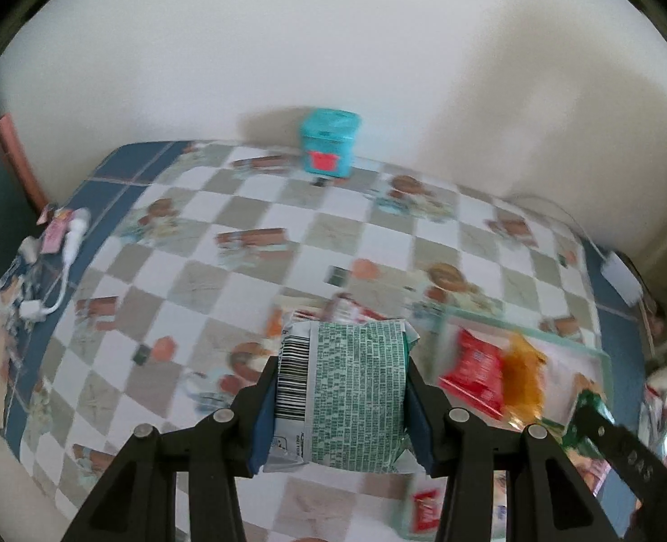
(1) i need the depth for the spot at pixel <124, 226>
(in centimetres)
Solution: It's 35.1cm away.
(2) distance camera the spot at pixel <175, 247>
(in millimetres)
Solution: I'd say 330mm.
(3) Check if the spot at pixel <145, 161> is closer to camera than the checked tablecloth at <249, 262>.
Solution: No.
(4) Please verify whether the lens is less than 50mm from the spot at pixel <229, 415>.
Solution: No.
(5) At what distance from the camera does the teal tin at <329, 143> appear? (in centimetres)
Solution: Around 36.1cm.
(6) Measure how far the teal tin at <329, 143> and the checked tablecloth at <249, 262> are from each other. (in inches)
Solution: About 7.8in apart.
